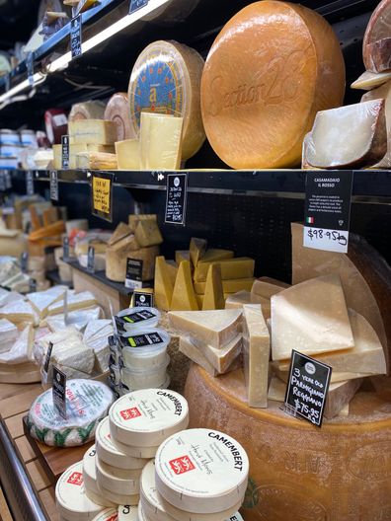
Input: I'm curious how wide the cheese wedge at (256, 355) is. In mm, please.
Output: 34 millimetres
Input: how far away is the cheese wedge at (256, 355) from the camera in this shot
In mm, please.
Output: 708 millimetres
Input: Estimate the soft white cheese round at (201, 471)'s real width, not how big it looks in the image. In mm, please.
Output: 111 millimetres
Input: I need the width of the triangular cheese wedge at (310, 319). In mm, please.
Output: 118 millimetres
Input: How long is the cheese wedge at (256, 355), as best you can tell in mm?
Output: 136 millimetres
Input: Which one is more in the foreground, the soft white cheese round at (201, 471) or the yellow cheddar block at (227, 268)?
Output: The soft white cheese round
